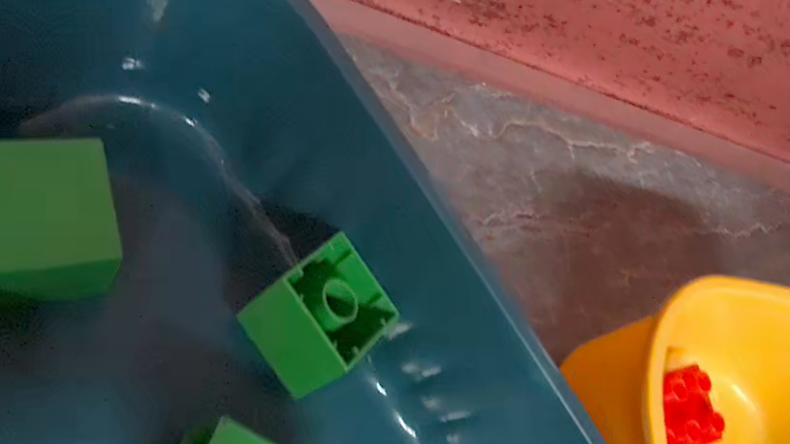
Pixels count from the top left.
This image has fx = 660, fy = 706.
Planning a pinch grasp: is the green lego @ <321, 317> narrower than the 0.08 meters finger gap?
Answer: Yes
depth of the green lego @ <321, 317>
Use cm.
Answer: 19.5 centimeters
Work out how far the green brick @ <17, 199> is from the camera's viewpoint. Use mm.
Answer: 161 millimeters
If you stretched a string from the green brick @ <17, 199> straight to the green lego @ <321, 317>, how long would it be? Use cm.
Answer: 8.5 centimeters
